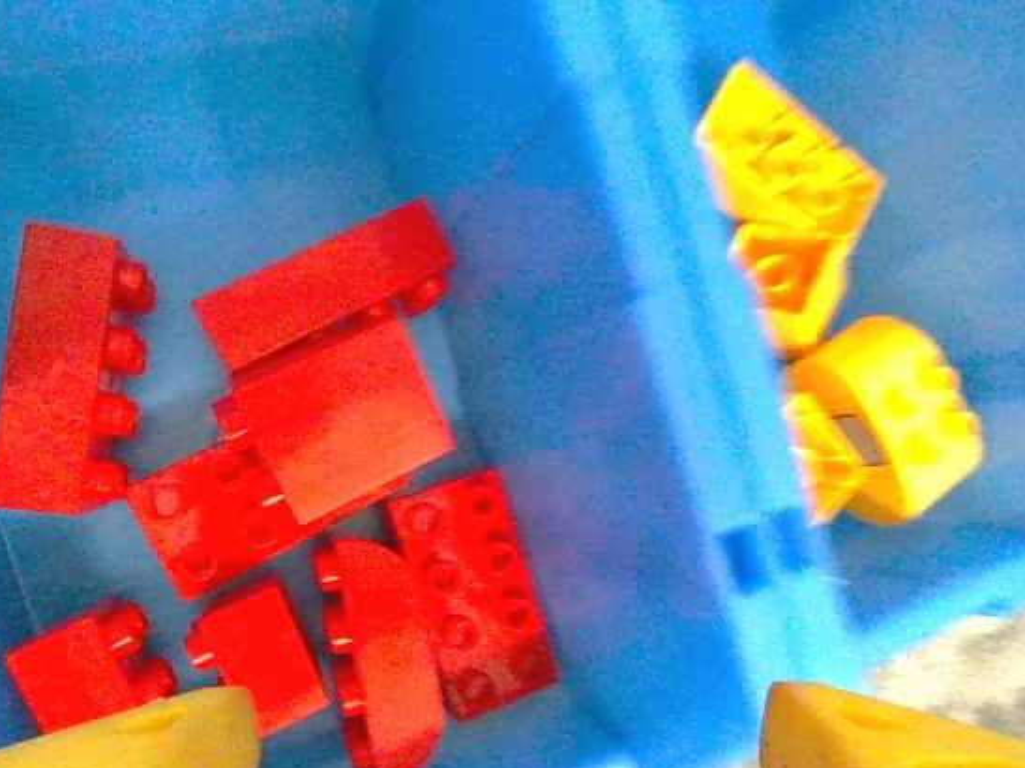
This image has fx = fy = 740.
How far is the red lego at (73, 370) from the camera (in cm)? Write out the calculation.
True span ≈ 6.3 cm
Edges: (51, 512), (96, 234)
Span in the image = √((96 - 51)² + (512 - 234)²) = 282 px
Depth = focal length × true span / span in the image = 740 × 6.3 / 282 = 16.5 cm
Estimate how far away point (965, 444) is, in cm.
22.6
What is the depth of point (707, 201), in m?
0.121
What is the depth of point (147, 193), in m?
0.196
